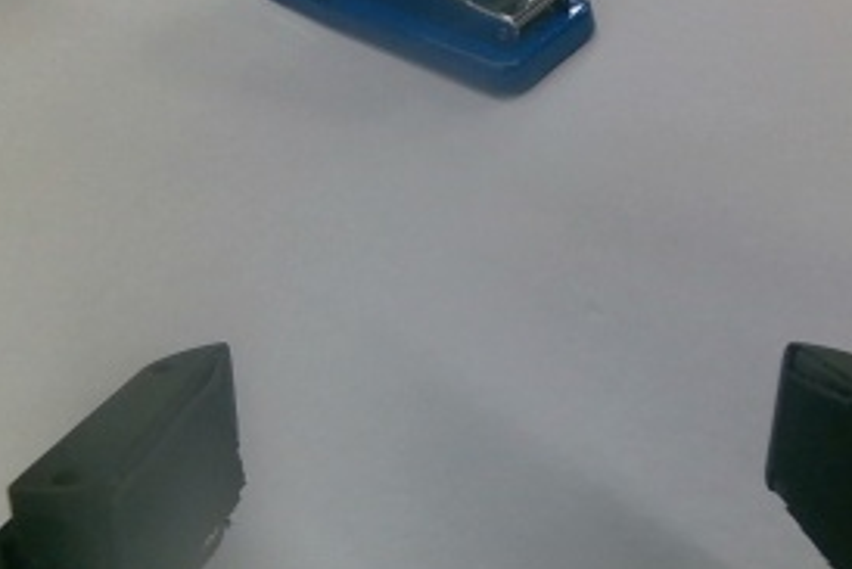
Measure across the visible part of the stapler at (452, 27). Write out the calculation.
True size ≈ 9.3 cm
Opposite edges: (331, 27), (592, 27)
Size in the image = 592 - 331 = 261 px
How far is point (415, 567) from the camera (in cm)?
13.8
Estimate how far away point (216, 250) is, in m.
0.194
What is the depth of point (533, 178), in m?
0.193
